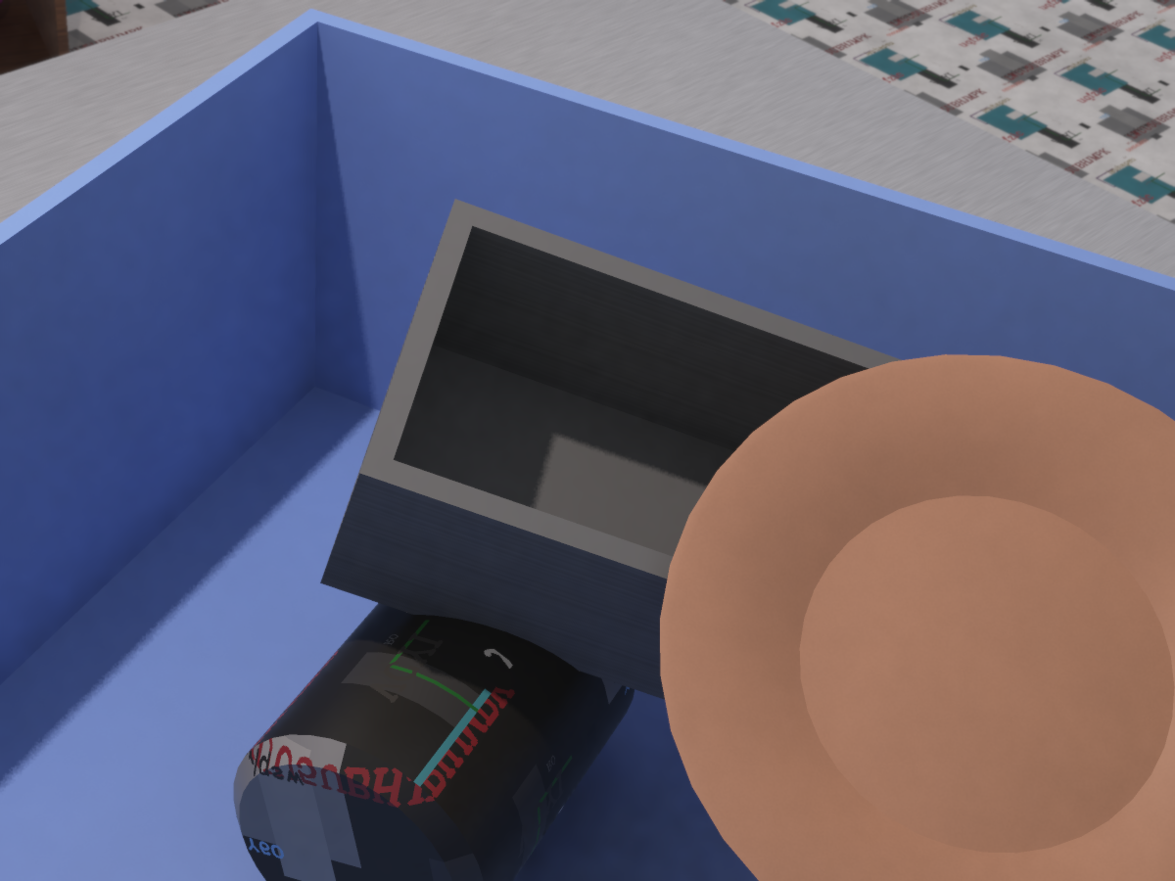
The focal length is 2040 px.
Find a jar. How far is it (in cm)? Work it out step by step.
Location: (422, 756)
Edge pixels: (305, 687), (536, 843)
Size in the image = √((536 - 305)² + (843 - 687)²) = 279 px
True size ≈ 8.3 cm
Depth = focal length · true size / size in the image = 2040 · 8.3 / 279 = 60.7 cm
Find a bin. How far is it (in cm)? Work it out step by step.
Location: (564, 434)
Edge pixels: (545, 648), (677, 279)
Size in the image = √((677 - 545)² + (648 - 279)²) = 392 px
True size ≈ 12.0 cm
Depth = focal length · true size / size in the image = 2040 · 12.0 / 392 = 62.4 cm
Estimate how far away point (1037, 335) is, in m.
0.69
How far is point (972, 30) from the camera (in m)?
2.82
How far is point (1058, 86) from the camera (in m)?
2.71
